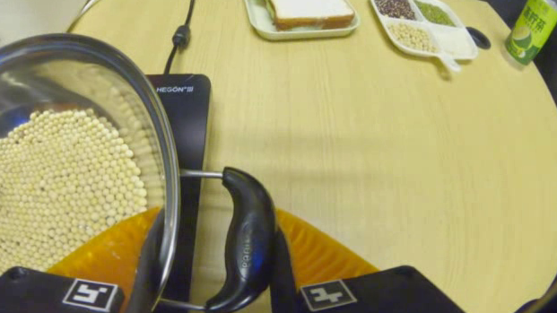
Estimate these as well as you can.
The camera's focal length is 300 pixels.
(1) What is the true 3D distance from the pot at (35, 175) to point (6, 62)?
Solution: 4.7 in
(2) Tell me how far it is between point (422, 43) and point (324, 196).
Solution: 10.9 in
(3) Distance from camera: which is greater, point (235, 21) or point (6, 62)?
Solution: point (235, 21)
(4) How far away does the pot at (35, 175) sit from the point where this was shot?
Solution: 7.3 in
